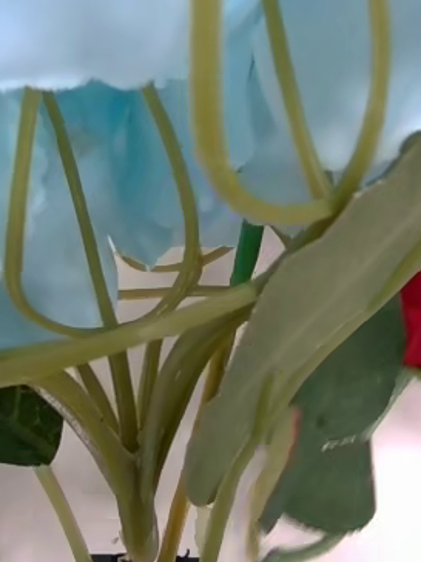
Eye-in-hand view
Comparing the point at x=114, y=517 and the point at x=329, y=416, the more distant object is the point at x=114, y=517.
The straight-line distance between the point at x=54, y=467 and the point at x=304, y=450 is 3.5 inches.
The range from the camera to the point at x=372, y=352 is 7.0 inches.
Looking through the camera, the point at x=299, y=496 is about 7.9 inches away.
